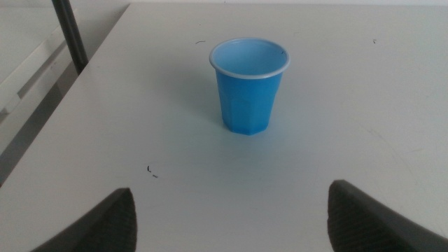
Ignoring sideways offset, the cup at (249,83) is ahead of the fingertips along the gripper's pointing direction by 164 millimetres.
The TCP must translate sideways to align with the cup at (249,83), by 18 millimetres right.
